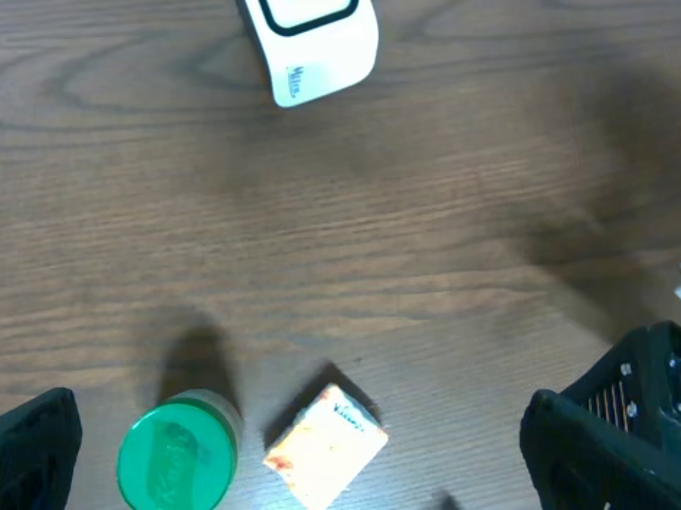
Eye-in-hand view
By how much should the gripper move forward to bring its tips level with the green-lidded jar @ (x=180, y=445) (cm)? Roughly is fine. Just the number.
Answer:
11
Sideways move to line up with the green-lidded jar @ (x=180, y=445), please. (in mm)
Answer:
65 left
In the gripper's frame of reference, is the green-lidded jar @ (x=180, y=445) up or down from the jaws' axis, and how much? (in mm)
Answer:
140 down
